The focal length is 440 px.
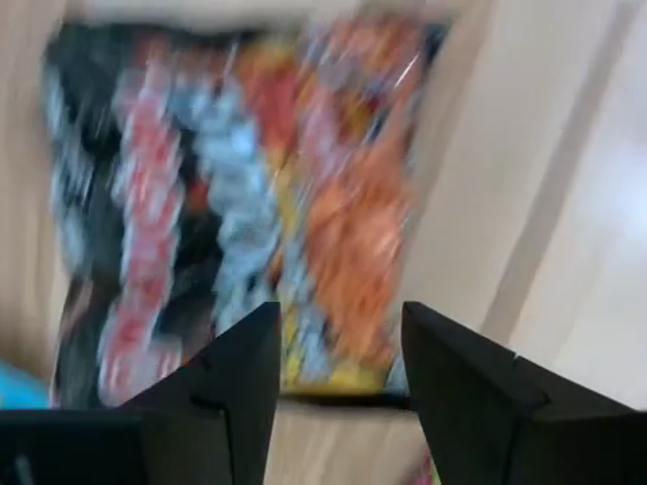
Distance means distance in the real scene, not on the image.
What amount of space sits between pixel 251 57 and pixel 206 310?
94 millimetres

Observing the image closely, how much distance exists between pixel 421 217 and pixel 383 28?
7.1 centimetres

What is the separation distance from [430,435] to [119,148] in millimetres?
129

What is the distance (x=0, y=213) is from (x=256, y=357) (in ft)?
0.42

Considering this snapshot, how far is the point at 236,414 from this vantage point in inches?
2.46

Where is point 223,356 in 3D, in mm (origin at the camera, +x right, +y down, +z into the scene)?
(-17, 20, 74)

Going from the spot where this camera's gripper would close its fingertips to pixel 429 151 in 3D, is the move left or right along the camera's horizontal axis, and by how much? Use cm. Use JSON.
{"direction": "right", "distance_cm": 3.6}

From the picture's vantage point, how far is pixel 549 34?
0.16 meters

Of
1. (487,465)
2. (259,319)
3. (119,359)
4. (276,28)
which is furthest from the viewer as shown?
(119,359)

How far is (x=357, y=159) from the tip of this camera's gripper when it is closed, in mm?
73

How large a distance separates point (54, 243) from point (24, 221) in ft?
0.04

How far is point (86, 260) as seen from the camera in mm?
155

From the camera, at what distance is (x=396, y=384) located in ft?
0.62

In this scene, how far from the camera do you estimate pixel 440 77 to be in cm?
16.0

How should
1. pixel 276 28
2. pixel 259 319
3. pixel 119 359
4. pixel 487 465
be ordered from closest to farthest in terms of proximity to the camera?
pixel 487 465 → pixel 259 319 → pixel 276 28 → pixel 119 359

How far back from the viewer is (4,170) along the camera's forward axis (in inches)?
5.61

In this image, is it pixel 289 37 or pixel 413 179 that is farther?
pixel 413 179

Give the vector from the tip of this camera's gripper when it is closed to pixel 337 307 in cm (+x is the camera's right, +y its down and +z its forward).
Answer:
(0.1, 0.6, 6.3)

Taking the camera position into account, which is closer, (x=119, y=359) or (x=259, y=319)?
(x=259, y=319)

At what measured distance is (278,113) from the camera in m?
0.15

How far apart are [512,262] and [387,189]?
0.221 feet

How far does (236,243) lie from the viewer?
0.16 meters

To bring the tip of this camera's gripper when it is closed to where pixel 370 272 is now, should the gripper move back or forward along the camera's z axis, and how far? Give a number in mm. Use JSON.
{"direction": "forward", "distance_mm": 61}

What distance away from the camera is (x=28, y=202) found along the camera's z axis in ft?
0.48

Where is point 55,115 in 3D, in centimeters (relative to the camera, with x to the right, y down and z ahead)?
(-8.9, -4.2, 14.0)

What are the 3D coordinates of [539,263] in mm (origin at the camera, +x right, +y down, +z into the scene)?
(93, 9, 192)

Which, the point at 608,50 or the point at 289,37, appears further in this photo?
the point at 608,50
